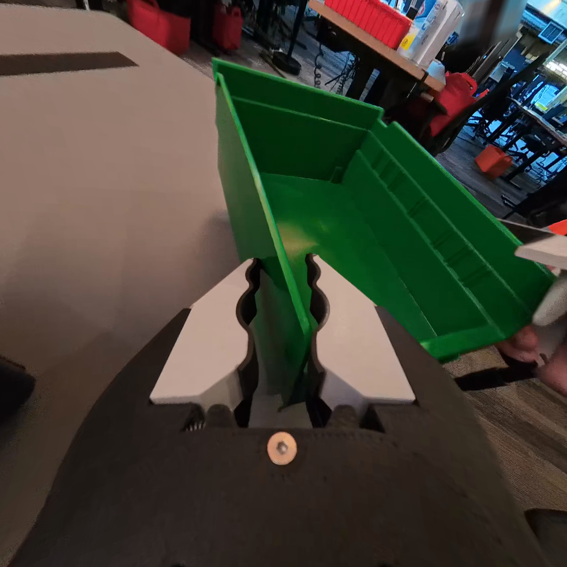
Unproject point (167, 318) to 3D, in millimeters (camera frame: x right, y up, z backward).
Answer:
(-104, -31, -212)

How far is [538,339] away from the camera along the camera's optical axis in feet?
0.648

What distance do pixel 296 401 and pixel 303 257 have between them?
0.144 metres

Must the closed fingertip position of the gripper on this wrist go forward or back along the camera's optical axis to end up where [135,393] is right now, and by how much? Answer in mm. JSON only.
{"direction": "back", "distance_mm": 88}

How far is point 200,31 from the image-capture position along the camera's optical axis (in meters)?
2.336

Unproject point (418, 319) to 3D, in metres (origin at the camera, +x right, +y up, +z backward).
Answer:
(0.137, -0.037, -0.242)

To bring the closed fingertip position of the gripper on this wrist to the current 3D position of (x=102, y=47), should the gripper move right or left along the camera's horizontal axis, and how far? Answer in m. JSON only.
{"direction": "left", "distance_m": 0.319}

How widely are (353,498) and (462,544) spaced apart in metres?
0.017

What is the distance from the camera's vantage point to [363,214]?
309mm

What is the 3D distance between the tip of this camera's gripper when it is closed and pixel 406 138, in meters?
0.223

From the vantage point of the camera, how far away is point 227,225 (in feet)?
0.975

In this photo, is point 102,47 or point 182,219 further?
point 102,47

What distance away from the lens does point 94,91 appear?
1.132 ft

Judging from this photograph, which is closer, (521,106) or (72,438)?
(72,438)

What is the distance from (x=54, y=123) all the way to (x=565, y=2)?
7.844m

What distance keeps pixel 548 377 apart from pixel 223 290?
0.903 feet

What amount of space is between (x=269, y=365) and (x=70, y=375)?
144 mm

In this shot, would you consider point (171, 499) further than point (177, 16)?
No

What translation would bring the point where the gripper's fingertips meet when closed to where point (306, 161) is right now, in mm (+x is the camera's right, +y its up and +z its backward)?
(29, 140, -152)

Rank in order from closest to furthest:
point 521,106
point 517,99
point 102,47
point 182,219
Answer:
point 182,219, point 102,47, point 521,106, point 517,99

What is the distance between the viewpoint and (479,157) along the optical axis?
3825 millimetres

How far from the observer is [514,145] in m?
4.264

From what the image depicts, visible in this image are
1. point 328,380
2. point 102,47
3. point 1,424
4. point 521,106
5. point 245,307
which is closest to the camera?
point 328,380

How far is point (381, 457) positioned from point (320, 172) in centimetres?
33.3

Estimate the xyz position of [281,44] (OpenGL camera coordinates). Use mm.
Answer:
(-31, 3328, -3316)

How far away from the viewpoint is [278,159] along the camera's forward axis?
0.291 metres

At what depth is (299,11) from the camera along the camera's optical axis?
2.699 meters
